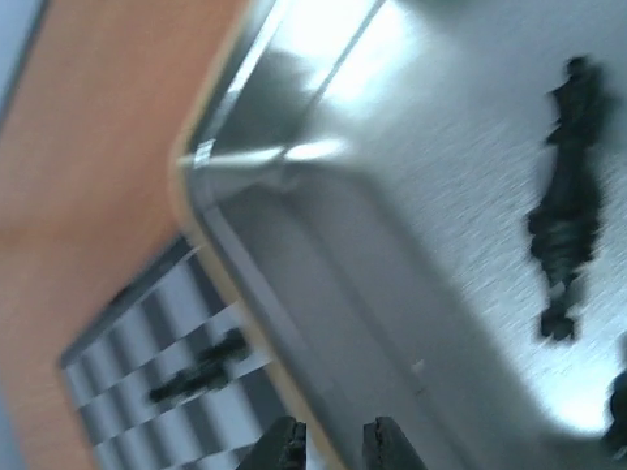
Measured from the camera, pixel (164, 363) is 28.9 centimeters away.
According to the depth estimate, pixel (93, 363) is 36.2 centimeters from the camera.
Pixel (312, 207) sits 20.9 centimeters from the camera.
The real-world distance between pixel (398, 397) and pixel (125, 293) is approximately 19.4 centimeters.
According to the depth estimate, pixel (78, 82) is 33.3 centimeters from the camera.
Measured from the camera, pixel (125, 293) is 30.5 centimeters away.
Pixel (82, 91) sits 33.1 centimeters from the camera.
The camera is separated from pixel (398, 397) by 17.4 centimeters.
